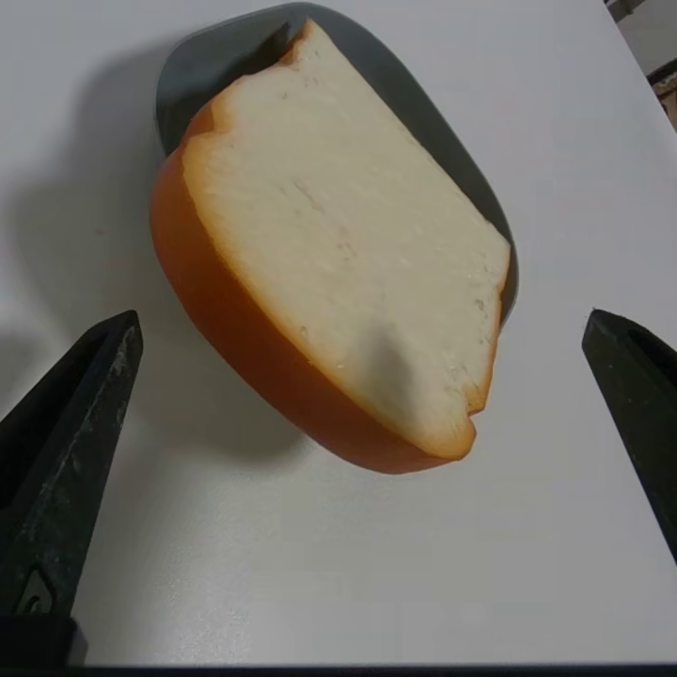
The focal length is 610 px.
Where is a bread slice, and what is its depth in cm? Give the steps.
Pixel: (331, 250)
Endpoints: (200, 110), (471, 422)
Size in the image = sqrt((471 - 200)**2 + (422 - 110)**2) = 413 px
True size ~ 9.8 cm
Depth = focal length * true size / size in the image = 610 * 9.8 / 413 = 14.5 cm
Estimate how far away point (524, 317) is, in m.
0.28
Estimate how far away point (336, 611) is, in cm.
16.6
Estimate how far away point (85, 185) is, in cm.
16.3
